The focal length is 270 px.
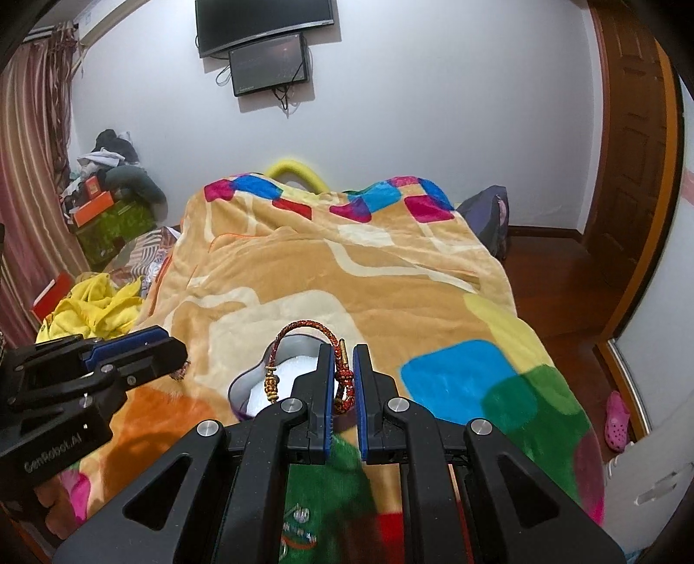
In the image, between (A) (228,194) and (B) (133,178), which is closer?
(A) (228,194)

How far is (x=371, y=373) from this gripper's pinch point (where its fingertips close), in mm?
34

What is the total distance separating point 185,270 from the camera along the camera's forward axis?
534 mm

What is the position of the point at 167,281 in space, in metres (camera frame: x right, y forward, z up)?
(-0.397, 0.536, 0.012)

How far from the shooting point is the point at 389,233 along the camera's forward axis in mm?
622

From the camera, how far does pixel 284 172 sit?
4.491 feet

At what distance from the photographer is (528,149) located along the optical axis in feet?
3.783

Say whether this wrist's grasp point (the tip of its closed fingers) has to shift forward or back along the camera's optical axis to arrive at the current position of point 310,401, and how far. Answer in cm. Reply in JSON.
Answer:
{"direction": "back", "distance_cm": 4.8}

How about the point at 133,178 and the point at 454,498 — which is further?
the point at 133,178

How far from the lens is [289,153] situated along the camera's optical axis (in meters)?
1.328

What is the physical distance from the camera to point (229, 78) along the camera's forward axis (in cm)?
104.1

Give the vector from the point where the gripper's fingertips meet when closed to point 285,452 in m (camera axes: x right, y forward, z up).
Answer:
(-0.016, -0.065, -0.010)

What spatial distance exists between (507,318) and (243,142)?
4.960 ft

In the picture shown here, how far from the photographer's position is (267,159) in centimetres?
135.3

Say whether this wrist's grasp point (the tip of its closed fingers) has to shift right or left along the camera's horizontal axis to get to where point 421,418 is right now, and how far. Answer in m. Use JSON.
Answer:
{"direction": "right", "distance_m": 0.025}

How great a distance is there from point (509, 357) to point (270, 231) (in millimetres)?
511

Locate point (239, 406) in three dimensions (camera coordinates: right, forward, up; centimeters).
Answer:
(-7.8, 18.6, -9.4)

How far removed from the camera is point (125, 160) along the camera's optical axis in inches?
46.36

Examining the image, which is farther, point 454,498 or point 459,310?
point 459,310

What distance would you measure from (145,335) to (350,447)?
0.515 ft

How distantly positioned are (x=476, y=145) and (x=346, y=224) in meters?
1.129

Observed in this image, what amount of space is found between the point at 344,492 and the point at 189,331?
0.256 m

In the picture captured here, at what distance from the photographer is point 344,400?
108 mm

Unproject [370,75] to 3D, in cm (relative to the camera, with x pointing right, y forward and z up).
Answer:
(16.3, 103.4, 106.6)

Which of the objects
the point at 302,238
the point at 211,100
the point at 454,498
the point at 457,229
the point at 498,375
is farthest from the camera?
the point at 211,100

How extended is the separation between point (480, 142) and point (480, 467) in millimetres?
1621

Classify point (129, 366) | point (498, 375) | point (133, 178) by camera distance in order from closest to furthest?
point (129, 366)
point (498, 375)
point (133, 178)
